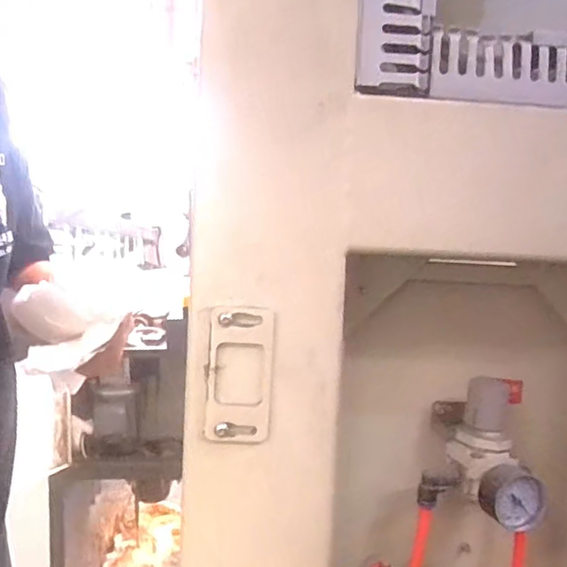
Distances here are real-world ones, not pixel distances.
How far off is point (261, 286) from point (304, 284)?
27 millimetres

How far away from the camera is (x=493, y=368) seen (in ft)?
1.521

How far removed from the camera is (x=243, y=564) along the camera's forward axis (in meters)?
0.358

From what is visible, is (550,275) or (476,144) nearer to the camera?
(476,144)

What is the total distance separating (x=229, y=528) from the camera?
0.355 meters

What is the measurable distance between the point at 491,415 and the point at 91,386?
4.165 ft

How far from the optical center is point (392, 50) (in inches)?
13.79

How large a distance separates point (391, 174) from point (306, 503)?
217 millimetres

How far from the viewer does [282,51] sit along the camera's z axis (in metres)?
0.348

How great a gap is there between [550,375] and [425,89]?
0.846 feet

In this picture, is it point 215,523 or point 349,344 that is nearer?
point 215,523

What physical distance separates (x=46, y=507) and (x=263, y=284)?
132.0cm

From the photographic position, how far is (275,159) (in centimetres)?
35.0

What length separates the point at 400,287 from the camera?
1.438 ft

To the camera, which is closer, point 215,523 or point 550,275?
point 215,523

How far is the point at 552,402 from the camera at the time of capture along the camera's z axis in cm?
45.7

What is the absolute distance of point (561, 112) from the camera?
0.357 m

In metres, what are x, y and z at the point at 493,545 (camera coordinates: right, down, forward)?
(0.172, 0.215, 0.456)

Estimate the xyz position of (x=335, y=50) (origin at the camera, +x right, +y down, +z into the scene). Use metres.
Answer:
(0.032, -0.143, 0.342)

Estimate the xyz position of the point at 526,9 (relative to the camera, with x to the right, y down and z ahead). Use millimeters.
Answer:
(168, -189, 384)

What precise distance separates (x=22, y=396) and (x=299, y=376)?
1.216 metres
